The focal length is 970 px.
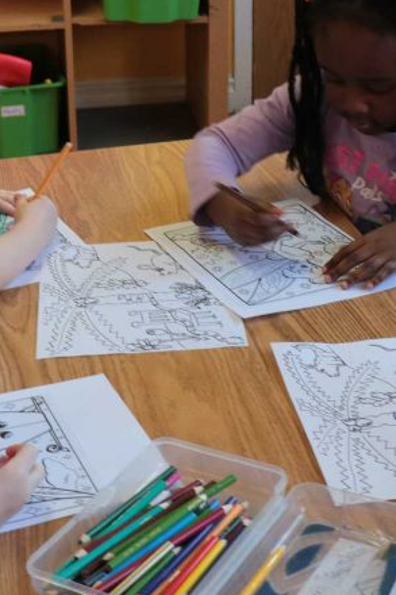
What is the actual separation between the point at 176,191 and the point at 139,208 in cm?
9

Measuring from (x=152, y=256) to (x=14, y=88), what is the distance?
1.72 meters

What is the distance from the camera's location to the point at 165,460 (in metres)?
0.84

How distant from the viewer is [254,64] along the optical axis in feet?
11.4

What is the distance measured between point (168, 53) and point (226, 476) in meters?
2.85

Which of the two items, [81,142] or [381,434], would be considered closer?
[381,434]

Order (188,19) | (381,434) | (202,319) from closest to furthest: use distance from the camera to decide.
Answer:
1. (381,434)
2. (202,319)
3. (188,19)

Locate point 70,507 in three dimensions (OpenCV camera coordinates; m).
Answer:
(-0.10, 0.17, 0.81)

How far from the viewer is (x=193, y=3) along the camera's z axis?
286 centimetres

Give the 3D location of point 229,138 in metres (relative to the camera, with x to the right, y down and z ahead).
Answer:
(0.05, -0.24, 1.49)

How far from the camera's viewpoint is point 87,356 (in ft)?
3.37

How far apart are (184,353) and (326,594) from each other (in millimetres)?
380

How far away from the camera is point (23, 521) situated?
79 centimetres

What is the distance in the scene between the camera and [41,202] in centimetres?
132

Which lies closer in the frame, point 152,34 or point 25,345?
point 25,345

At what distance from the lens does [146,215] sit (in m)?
1.36

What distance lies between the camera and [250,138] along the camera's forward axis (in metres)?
1.50

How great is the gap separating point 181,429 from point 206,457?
0.07 m

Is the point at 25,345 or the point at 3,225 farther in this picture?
the point at 3,225

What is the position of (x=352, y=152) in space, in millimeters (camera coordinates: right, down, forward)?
(225, -212, 1413)

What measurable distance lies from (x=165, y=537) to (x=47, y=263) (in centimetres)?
58

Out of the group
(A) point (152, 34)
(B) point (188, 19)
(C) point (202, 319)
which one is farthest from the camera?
(A) point (152, 34)

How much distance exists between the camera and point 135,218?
1352 millimetres
